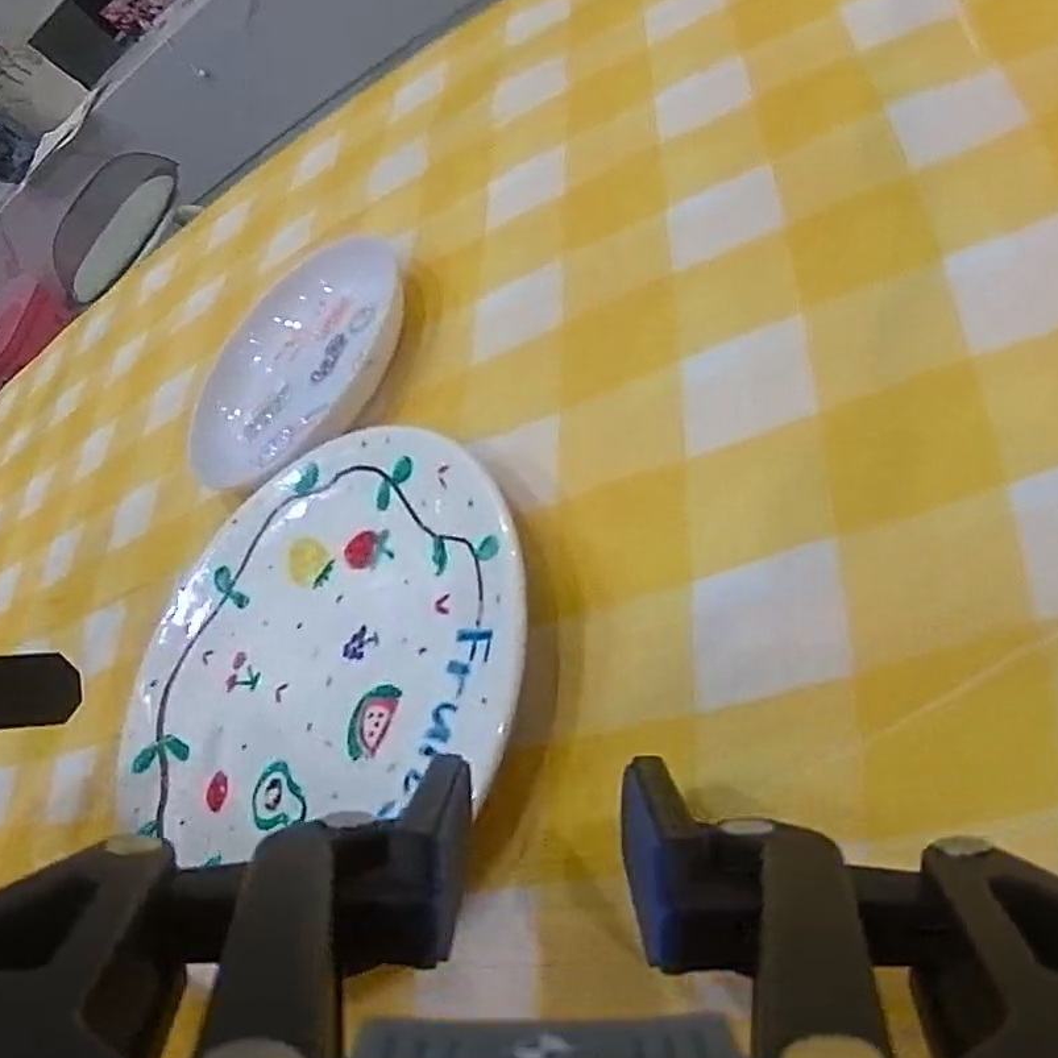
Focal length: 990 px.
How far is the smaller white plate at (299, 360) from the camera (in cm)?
30.4
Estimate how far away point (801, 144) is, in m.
0.220
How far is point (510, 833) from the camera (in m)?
0.183
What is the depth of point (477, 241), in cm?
28.4
